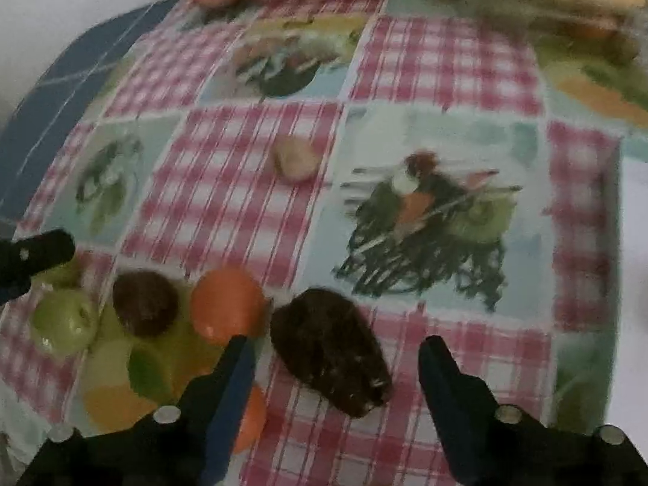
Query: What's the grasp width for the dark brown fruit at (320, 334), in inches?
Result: 1.4in
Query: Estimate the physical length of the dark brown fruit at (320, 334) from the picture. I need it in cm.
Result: 5.3cm
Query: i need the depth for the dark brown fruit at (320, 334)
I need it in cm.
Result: 13.5cm
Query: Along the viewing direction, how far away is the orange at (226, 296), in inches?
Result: 6.0in
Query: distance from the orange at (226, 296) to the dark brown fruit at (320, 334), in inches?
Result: 1.8in
